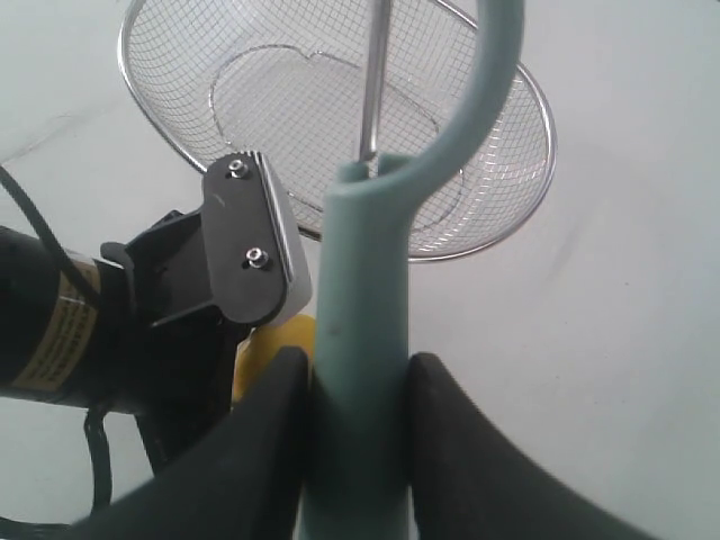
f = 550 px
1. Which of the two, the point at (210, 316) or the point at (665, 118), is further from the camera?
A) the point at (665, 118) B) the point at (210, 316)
A) the point at (665, 118)
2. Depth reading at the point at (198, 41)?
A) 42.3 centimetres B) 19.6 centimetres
A) 42.3 centimetres
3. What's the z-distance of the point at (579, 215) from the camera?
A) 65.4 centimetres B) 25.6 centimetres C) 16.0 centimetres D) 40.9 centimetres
D) 40.9 centimetres
